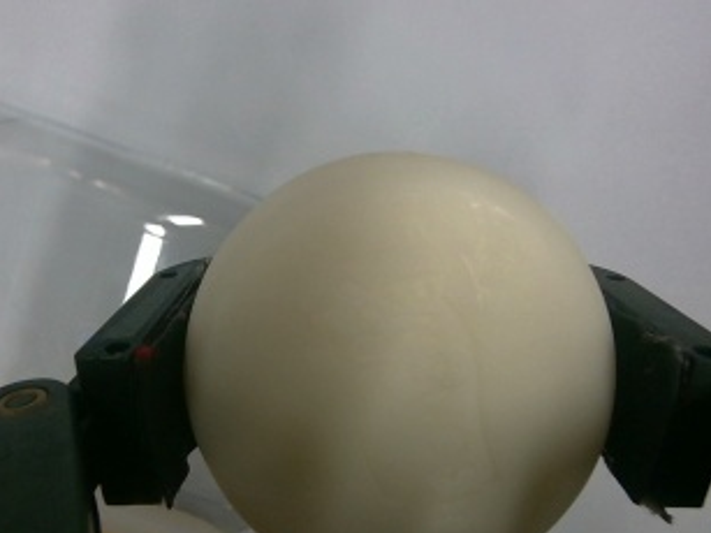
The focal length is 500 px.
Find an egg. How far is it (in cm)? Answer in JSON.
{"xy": [401, 346], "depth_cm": 6.9}
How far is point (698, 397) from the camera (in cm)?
6.6
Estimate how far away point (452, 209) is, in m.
0.07
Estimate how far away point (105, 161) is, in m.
0.15
